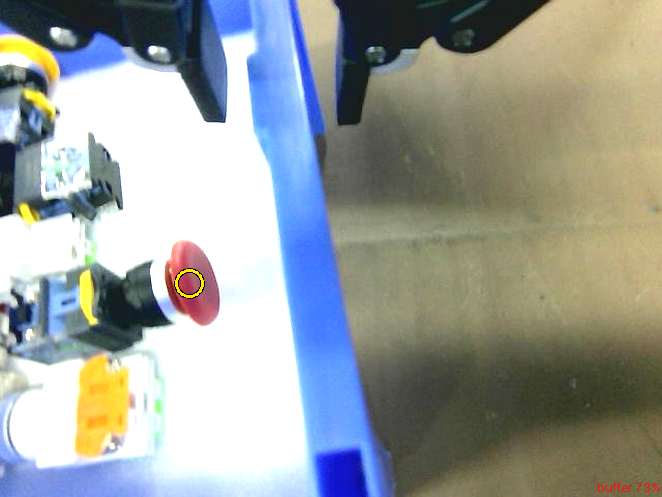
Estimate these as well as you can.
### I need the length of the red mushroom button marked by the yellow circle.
roughly 4.0 centimetres

